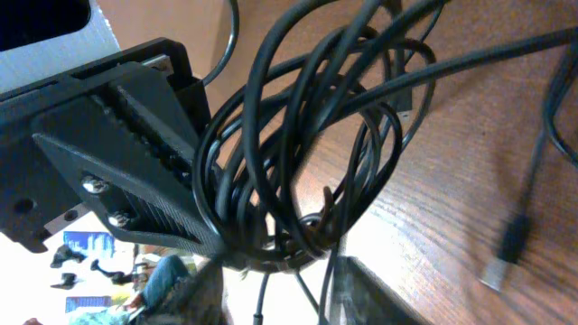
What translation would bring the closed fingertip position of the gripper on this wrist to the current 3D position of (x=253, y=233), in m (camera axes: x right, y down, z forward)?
(-0.011, -0.011, 0.003)

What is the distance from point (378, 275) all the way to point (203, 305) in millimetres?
167

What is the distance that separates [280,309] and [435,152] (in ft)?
0.774

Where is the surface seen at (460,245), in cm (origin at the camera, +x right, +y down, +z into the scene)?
(9.3, 4.5, 15.6)

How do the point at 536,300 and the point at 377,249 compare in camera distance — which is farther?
the point at 377,249

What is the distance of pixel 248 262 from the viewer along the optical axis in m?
0.100

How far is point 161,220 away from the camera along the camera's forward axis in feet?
0.367

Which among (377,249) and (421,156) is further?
(377,249)

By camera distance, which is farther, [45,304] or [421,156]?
[45,304]

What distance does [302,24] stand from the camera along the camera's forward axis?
341mm

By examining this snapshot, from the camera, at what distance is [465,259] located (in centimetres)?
15.3

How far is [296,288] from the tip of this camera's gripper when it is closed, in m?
0.217

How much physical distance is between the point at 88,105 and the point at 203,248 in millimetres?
64

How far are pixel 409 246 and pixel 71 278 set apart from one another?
183.8 cm

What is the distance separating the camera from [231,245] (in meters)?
0.094

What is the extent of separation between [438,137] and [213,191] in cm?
14.1

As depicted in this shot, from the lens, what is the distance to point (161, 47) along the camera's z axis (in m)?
0.143

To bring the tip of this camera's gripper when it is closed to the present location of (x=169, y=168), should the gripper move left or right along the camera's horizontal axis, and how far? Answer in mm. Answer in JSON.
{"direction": "left", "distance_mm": 39}

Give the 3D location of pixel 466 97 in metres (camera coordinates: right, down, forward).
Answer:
(0.100, -0.035, 0.162)

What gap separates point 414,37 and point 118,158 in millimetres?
193

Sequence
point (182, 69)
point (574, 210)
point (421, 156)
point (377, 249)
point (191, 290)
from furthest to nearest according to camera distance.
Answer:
1. point (377, 249)
2. point (421, 156)
3. point (182, 69)
4. point (574, 210)
5. point (191, 290)

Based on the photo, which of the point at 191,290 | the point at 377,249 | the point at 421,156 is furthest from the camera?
the point at 377,249

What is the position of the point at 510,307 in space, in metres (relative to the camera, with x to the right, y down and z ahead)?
(0.103, 0.067, 0.133)

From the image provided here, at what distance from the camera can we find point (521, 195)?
134mm

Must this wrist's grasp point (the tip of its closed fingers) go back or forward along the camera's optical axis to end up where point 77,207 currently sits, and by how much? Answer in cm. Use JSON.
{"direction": "forward", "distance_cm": 4.0}

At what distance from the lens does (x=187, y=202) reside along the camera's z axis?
95 millimetres

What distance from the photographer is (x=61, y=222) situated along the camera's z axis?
132 mm
